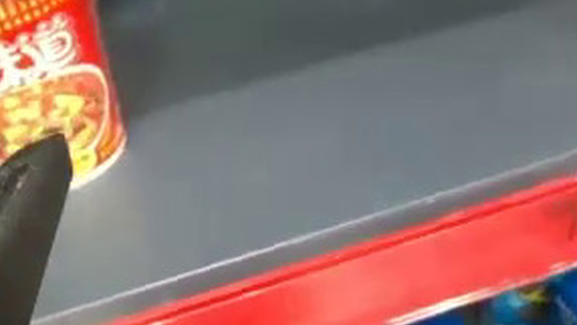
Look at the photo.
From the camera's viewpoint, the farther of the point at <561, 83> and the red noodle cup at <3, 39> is the point at <561, 83>.
